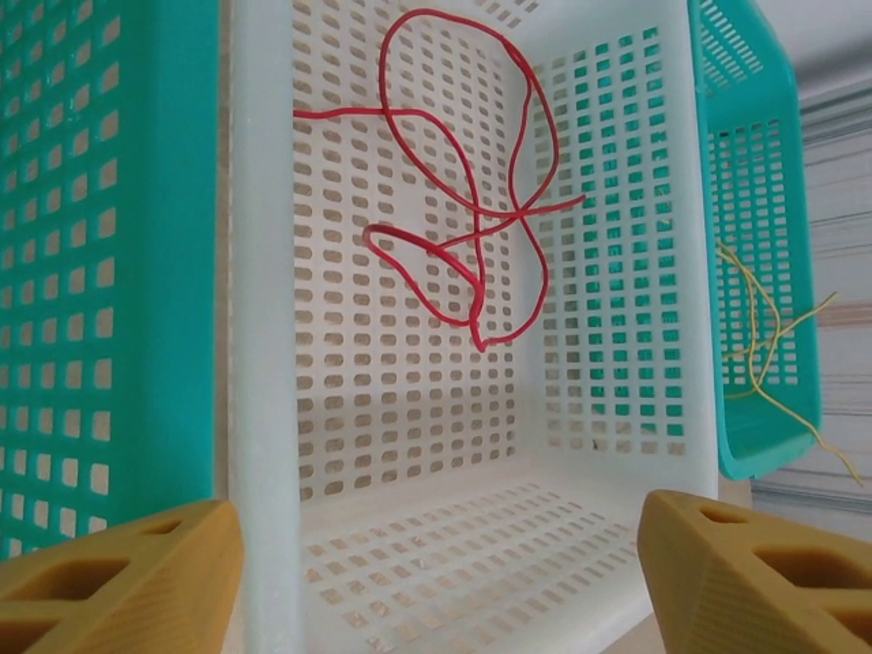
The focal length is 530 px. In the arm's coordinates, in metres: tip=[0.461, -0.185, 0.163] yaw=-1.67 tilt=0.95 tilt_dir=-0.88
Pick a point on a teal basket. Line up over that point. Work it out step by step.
Teal basket: pixel (111, 81)
Where the gripper would land: (314, 492)
Offset right in the image ≈ -0.046 m
Offset up in the image ≈ 0.091 m
Image right, in the arm's axes = (cos(yaw), sin(yaw)) = (cos(-1.67), sin(-1.67)) = (-0.099, -0.995)
Image up, in the arm's axes = (-sin(yaw), cos(yaw)) = (0.995, -0.099)
Move = offset right * image right + offset up * image up = -0.046 * (-0.099, -0.995) + 0.091 * (0.995, -0.099) = (0.095, 0.037) m
Target = tip + move = (0.461, -0.185) + (0.095, 0.037) = (0.556, -0.148) m
Length of the move = sqrt(0.095^2 + 0.037^2) = 0.102 m
Lined up to begin with (within 0.02 m)? 0.102 >= 0.02, so no
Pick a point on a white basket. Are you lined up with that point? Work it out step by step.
White basket: pixel (473, 484)
Where the gripper would land: (314, 492)
Offset right in the image ≈ 0.166 m
Offset up in the image ≈ -0.023 m
Image right, in the arm's axes = (cos(yaw), sin(yaw)) = (cos(-1.67), sin(-1.67)) = (-0.099, -0.995)
Image up, in the arm's axes = (-sin(yaw), cos(yaw)) = (0.995, -0.099)
Move = offset right * image right + offset up * image up = 0.166 * (-0.099, -0.995) + (-0.023) * (0.995, -0.099) = (-0.039, -0.163) m
Target = tip + move = (0.461, -0.185) + (-0.039, -0.163) = (0.422, -0.348) m
Length of the move = sqrt((-0.039)^2 + (-0.163)^2) = 0.168 m
Lined up (within 0.02 m)? 0.168 >= 0.02, so no
